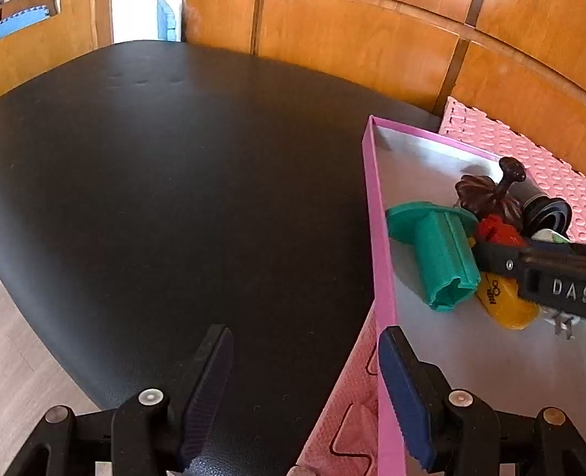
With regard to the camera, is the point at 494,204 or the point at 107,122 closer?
the point at 494,204

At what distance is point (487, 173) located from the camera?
295 mm

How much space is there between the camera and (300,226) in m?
0.27

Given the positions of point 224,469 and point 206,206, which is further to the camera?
point 206,206

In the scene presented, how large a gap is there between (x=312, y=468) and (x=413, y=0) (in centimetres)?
59.5

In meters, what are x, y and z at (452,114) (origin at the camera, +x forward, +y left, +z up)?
(0.423, -0.229, 0.181)

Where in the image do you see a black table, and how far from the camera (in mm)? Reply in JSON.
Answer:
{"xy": [176, 190], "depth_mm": 282}

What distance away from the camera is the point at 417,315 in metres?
0.18

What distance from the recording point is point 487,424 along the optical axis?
6.1cm

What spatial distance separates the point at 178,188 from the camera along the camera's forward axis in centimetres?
28.5

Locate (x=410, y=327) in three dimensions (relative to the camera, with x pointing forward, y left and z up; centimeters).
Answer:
(17.4, -6.5, -5.0)

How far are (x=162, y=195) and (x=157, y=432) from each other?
0.24m

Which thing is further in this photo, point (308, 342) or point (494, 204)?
point (494, 204)

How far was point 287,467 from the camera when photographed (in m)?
0.14

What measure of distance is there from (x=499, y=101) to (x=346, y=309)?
471mm

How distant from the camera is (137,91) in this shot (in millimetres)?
435

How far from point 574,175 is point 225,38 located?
729 millimetres

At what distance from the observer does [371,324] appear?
0.18 m
